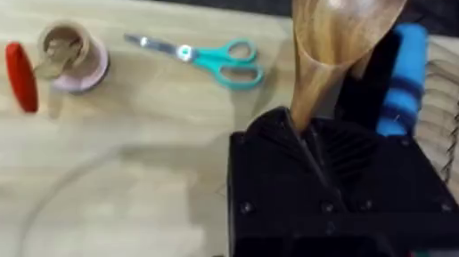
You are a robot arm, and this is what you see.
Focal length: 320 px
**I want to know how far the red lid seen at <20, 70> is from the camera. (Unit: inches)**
It's roughly 12.4 in from the lens.

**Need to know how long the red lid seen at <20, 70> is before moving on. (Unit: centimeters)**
Roughly 7.4 cm.

